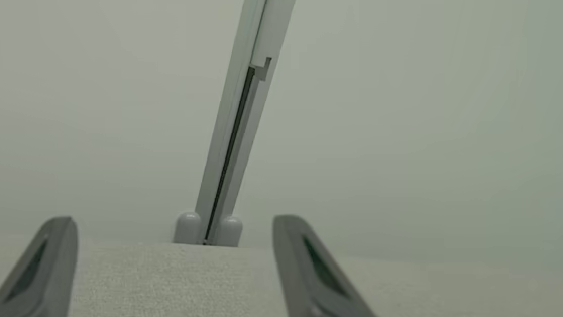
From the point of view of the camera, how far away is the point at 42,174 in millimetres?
686

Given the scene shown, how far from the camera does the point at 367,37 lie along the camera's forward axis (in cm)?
79.3

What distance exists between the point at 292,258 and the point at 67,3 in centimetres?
63.6

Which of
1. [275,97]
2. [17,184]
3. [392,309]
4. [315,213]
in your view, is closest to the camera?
[392,309]

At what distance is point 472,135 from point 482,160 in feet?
0.189

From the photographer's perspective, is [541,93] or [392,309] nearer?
[392,309]

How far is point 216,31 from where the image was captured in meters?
0.706

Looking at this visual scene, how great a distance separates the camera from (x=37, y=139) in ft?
2.186

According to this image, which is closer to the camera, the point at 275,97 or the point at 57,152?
the point at 57,152

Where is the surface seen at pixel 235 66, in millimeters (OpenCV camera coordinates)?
(-69, -135, 737)

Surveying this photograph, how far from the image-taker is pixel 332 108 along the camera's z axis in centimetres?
81.8

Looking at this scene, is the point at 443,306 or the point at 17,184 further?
the point at 17,184

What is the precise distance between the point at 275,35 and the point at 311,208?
304 millimetres

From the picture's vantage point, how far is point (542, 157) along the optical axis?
1003mm

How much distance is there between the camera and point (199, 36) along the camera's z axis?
2.297 ft

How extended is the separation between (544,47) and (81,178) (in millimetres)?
779

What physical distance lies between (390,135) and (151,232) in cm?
42.9

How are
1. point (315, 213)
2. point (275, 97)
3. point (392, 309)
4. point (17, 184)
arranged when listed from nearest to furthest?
point (392, 309), point (17, 184), point (275, 97), point (315, 213)

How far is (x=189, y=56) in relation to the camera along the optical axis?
70.5cm

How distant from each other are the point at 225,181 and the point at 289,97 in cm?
16.8

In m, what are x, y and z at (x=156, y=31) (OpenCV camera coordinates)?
(-0.171, -0.175, 0.675)

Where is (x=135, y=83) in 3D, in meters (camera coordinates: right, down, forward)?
(-0.207, -0.108, 0.690)

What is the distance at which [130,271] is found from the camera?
15.49 inches
